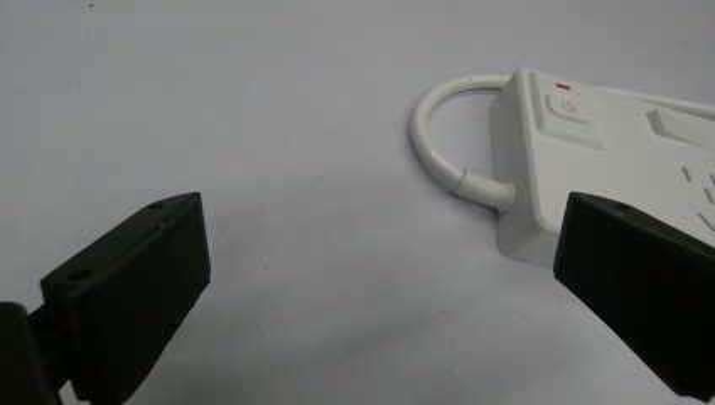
What's the depth to the power strip located at column 607, row 159 (centimeters)? No need to be exact.
Answer: 14 centimetres.
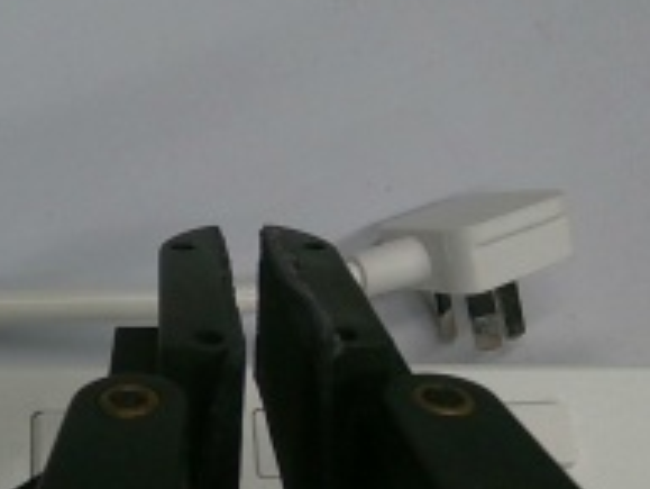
What's the depth to the point at column 122, row 177 (centimeters)? No need to be exact.
Answer: 18 centimetres.
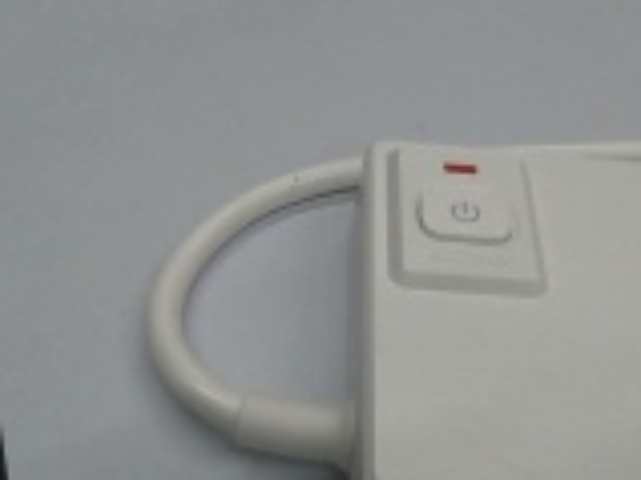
What's the depth to the point at column 312, row 373 (centimeters)? No need to be exact.
Answer: 18 centimetres.
